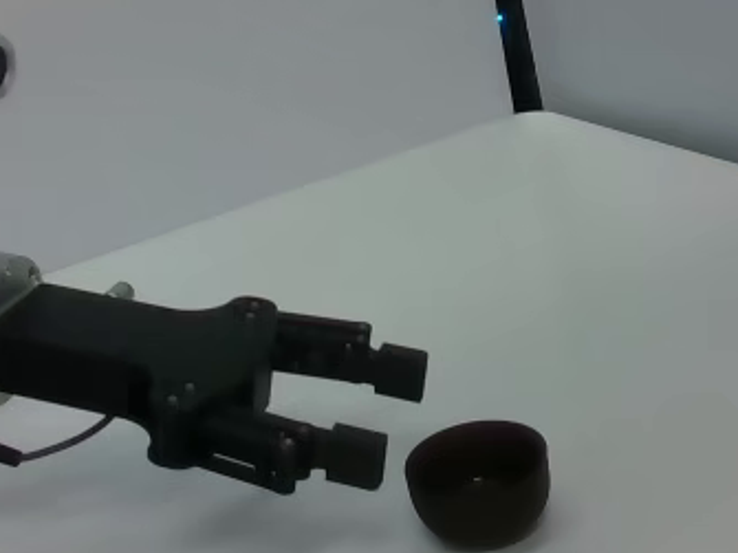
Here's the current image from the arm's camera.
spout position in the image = No spout visible.
depth reading for the teacup = 0.497 m.
point 688,543 depth (from camera) = 0.458 m.
